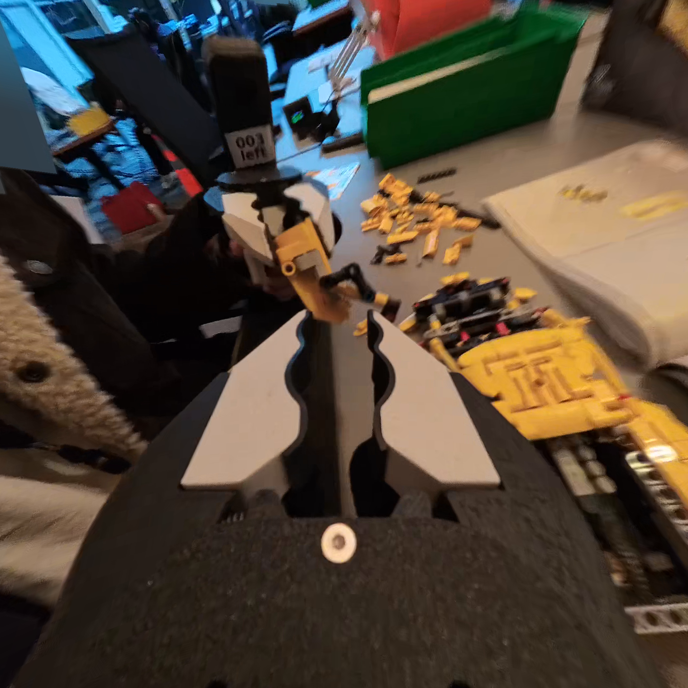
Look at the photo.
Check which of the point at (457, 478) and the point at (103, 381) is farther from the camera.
the point at (103, 381)
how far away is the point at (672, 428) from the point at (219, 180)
332 millimetres
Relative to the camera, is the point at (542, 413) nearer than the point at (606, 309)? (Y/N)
Y
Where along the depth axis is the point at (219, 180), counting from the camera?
236 millimetres
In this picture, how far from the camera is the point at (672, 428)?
145 millimetres
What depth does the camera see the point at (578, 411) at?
144 millimetres
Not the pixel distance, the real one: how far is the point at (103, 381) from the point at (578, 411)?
345 millimetres
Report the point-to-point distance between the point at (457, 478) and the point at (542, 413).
114 millimetres
